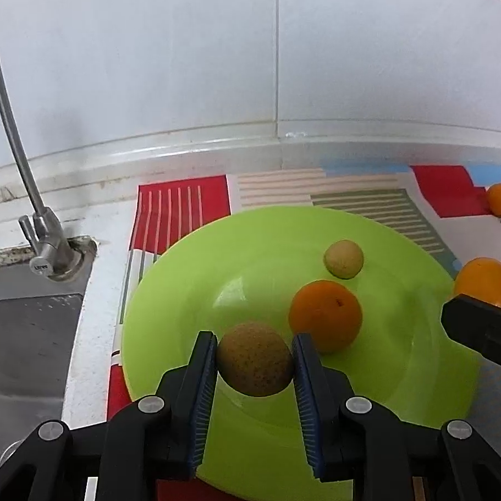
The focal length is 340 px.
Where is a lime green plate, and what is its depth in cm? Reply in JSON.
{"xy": [244, 265], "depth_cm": 24.6}
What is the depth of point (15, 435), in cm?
16.6
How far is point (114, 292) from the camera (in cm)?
24.0
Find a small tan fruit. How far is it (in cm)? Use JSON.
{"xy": [256, 364], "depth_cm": 10.7}
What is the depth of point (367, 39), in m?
0.275
